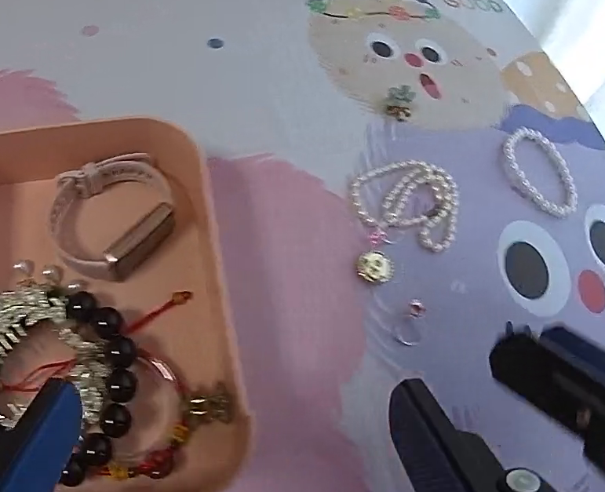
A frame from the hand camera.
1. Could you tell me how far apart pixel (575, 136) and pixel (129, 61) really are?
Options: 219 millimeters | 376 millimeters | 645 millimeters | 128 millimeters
376 millimeters
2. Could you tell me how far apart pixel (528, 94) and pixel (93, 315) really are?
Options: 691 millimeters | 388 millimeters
388 millimeters
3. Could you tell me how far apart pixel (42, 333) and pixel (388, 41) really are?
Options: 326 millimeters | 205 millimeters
326 millimeters
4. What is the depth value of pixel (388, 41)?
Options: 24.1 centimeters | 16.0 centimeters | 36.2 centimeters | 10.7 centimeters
36.2 centimeters
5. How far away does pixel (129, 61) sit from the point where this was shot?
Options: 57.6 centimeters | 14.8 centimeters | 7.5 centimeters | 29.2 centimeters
29.2 centimeters
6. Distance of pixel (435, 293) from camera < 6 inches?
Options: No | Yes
No
